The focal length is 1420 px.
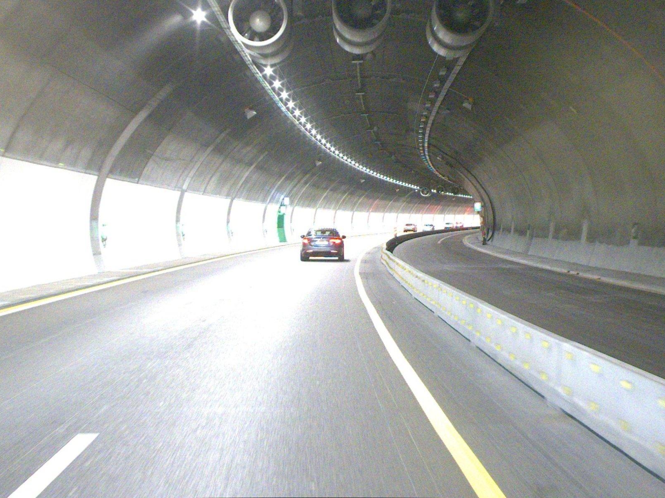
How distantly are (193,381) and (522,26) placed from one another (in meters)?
29.3

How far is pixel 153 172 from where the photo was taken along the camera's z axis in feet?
169

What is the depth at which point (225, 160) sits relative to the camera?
68.6 metres

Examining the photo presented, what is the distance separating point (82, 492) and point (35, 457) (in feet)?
4.13

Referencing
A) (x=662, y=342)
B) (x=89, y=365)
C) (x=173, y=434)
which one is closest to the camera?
(x=173, y=434)

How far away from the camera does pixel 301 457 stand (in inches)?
363

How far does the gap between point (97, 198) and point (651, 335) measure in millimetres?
25999

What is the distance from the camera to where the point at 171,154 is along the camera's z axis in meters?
52.9

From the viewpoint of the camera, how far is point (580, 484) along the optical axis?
847cm

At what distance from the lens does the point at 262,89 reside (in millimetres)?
57458

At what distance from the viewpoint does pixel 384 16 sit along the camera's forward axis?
119ft

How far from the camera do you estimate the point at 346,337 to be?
19.1 metres

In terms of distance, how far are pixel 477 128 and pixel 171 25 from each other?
141ft

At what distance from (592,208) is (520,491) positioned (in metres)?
48.8

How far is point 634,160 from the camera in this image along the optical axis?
4497 centimetres

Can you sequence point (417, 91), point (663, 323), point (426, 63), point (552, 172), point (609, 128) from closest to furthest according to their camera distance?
1. point (663, 323)
2. point (609, 128)
3. point (426, 63)
4. point (552, 172)
5. point (417, 91)

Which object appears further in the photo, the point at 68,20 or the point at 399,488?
the point at 68,20

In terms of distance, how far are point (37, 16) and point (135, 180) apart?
22.4 meters

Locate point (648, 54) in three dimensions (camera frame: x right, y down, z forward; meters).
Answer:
(7.67, -4.70, 34.70)

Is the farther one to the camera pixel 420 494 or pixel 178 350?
pixel 178 350

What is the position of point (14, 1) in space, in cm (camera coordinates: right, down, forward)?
(-551, -426, 2456)

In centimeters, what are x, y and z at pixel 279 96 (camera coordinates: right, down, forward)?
(-234, -673, 6312)

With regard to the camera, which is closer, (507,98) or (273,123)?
(507,98)
